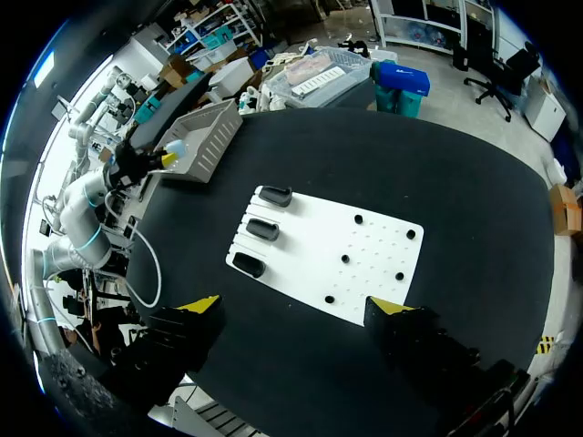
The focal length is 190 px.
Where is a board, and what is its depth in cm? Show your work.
Location: (310, 247)
Opposite edges: (309, 305), (338, 203)
Apparent span = √((338 − 309)² + (305 − 203)²) = 106 px
Real span ≈ 15.9 cm
Distance = focal length × real span ÷ apparent span = 190 × 15.9 ÷ 106 = 28.5 cm
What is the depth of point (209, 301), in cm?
8.6
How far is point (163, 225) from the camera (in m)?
0.472
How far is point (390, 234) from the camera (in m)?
0.249
